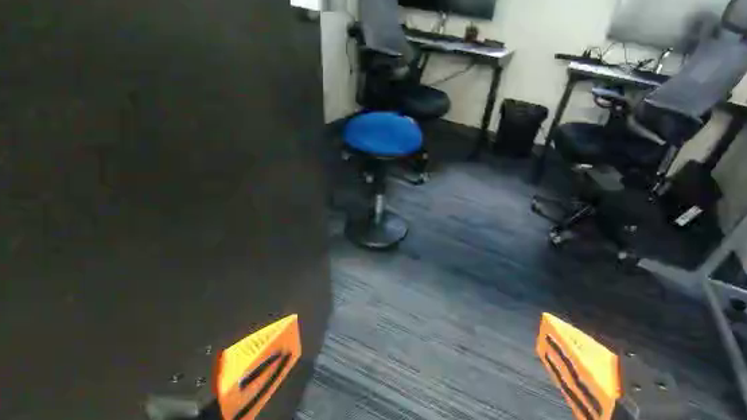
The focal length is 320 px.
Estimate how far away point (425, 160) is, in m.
2.442
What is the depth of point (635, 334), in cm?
135.3
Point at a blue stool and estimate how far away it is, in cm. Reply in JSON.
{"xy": [382, 136], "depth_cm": 129.3}
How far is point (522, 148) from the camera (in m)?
2.716
